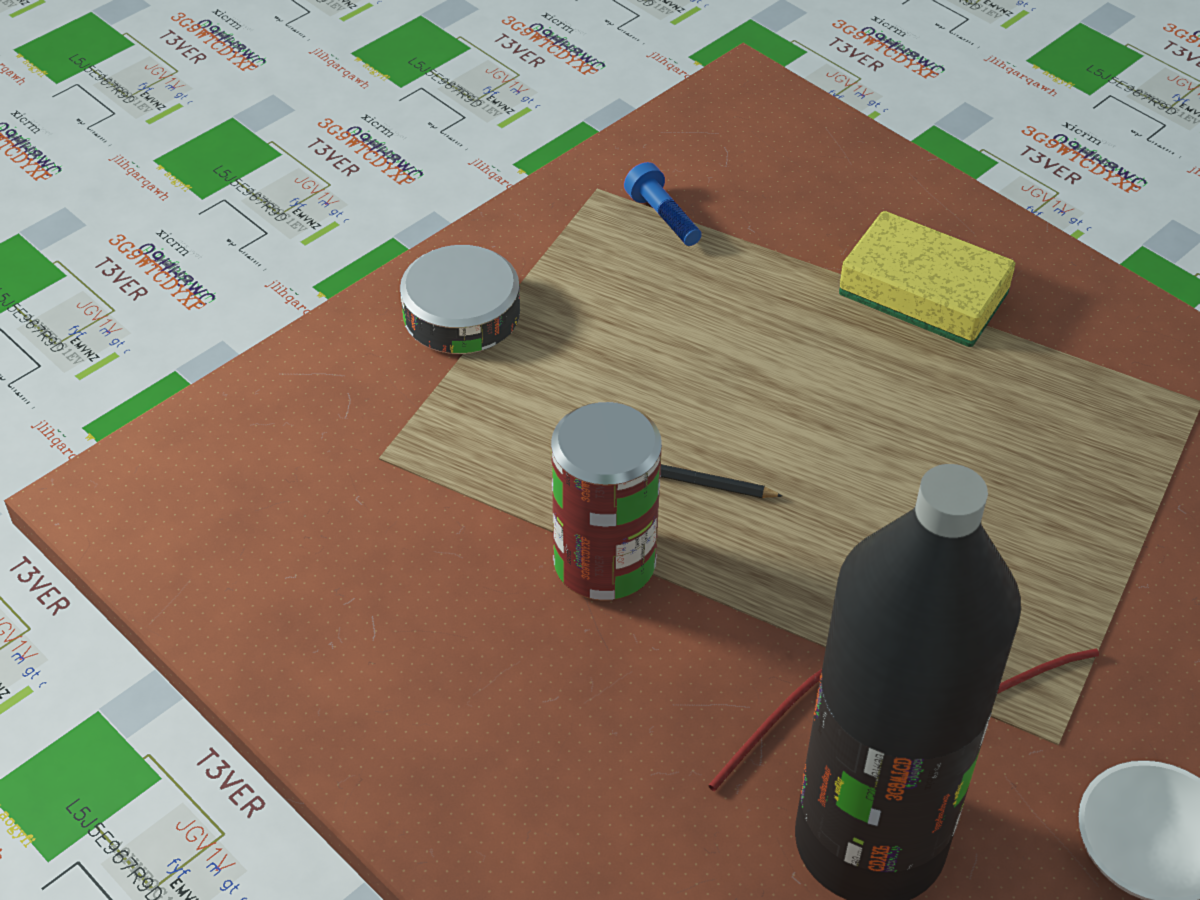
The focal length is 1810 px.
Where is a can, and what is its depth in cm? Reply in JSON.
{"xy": [460, 299], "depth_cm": 128.3}
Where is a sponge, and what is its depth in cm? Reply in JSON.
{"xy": [926, 278], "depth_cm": 130.5}
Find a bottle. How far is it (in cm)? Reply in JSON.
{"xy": [906, 693], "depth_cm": 85.9}
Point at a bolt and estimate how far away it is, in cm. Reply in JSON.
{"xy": [652, 192], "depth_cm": 138.1}
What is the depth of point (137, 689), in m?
2.157
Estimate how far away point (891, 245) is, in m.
1.328
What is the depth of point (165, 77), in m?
2.936
